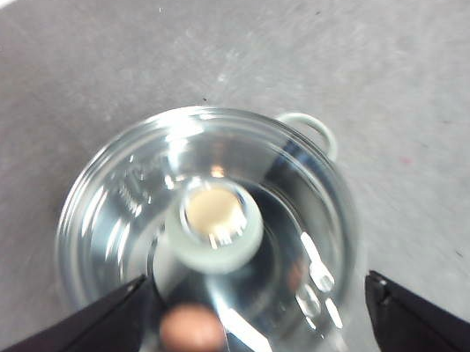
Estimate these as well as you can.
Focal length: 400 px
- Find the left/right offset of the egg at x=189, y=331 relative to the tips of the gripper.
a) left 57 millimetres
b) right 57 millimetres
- a)
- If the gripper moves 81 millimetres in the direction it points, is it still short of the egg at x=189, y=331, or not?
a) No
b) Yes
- b)
